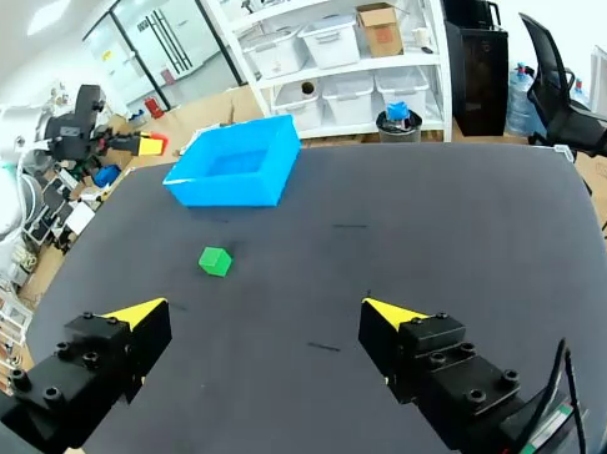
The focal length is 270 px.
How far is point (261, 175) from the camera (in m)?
0.373
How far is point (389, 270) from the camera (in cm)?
27.6
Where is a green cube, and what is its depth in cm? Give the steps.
Location: (216, 261)
Endpoints: (201, 253), (230, 268)
Size in pixels = sqrt((230 - 201)^2 + (268 - 253)^2) = 33 px
Physical size: about 4.6 cm
Depth = focal length * physical size / size in pixels = 270 * 4.6 / 33 = 37.6 cm
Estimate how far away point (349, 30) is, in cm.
101.9
